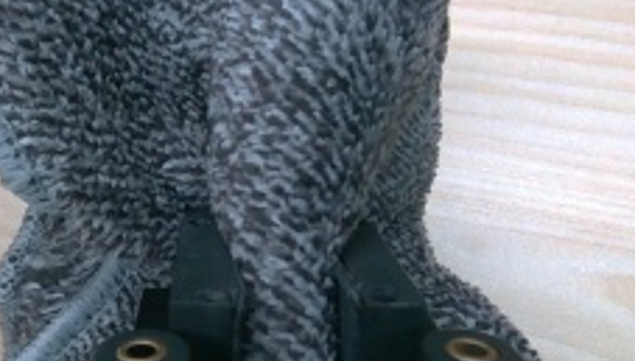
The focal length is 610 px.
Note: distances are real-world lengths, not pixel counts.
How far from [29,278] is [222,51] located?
0.152 ft

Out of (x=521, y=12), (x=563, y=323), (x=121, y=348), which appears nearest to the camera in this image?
(x=121, y=348)

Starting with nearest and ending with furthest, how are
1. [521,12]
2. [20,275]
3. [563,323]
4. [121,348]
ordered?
[121,348]
[20,275]
[563,323]
[521,12]

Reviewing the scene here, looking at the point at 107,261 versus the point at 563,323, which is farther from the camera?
the point at 563,323

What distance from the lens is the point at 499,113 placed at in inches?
8.08

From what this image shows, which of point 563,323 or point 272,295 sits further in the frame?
point 563,323

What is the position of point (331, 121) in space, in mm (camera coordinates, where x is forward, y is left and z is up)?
(82, -1, 8)

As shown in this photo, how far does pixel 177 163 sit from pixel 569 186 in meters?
0.140

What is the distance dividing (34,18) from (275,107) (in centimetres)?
3.6

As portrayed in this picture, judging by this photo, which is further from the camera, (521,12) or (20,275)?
(521,12)

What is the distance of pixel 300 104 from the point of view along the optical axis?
0.264ft

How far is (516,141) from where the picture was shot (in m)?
0.201

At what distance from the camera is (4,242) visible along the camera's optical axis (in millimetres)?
176

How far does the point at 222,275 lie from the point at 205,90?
29 mm

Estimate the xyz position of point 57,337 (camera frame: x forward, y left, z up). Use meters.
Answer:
(0.084, 0.039, -0.023)

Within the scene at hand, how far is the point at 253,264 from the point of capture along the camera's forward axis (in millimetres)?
81

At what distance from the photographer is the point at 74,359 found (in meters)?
0.082

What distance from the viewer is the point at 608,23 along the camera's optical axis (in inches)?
8.75

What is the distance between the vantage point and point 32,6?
0.081 m

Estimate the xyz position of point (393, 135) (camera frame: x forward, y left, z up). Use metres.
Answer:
(0.094, -0.011, 0.007)

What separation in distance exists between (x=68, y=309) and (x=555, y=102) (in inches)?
6.70

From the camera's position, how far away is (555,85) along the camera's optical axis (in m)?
0.211

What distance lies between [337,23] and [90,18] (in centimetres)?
3.6
